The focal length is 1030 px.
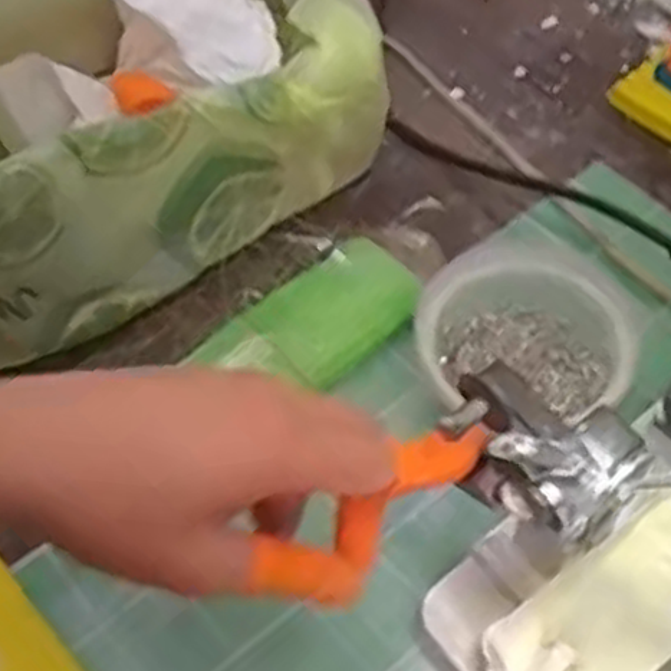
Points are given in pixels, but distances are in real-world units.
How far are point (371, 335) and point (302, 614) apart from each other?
0.474 feet

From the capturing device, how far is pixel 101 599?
451mm

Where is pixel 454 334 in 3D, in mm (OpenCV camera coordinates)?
(57, -1, 499)

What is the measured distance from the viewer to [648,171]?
0.595m

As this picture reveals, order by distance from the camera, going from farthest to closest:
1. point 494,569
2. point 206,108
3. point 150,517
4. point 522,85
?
point 522,85 → point 206,108 → point 494,569 → point 150,517

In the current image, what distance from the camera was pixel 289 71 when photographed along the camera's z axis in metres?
0.510

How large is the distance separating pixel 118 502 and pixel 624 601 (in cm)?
22.7

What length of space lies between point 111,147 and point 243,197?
8.9 centimetres

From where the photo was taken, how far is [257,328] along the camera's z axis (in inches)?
20.60

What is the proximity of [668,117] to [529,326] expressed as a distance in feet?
0.600

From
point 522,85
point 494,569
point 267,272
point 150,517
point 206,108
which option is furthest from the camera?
point 522,85

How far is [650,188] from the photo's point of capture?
592 millimetres

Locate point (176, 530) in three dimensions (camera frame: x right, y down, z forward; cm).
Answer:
(-5.1, 6.2, 32.8)

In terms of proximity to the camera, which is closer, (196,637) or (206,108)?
(196,637)

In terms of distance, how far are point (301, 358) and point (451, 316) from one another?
7.8 cm

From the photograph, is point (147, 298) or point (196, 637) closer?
point (196, 637)

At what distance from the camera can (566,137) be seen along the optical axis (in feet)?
2.019

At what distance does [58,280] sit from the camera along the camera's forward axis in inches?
19.28

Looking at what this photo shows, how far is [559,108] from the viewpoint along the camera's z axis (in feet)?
2.062

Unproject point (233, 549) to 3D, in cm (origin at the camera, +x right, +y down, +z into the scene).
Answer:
(-3.4, 7.1, 34.3)

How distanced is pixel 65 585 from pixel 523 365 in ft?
0.757

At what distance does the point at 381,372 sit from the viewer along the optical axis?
519mm

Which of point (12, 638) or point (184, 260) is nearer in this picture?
point (12, 638)
